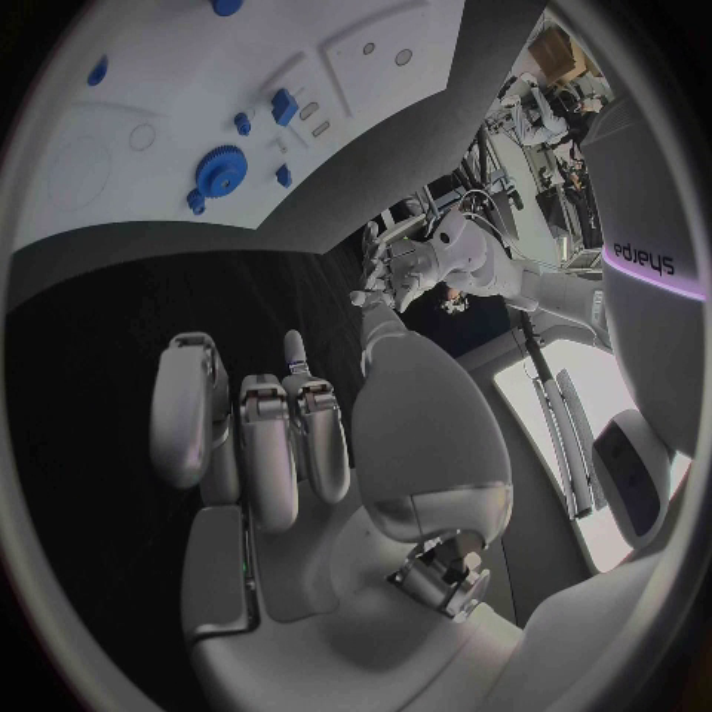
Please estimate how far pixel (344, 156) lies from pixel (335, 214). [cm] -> Roughly 21.2cm in a straight line.
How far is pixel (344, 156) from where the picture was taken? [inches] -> Roughly 11.0in from the viewpoint.
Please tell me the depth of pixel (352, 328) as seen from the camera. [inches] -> Approximately 68.4in.
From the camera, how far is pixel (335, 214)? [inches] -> About 19.2in.
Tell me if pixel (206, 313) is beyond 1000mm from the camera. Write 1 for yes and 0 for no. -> 0
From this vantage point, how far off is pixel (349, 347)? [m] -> Somewhere near 1.526m.
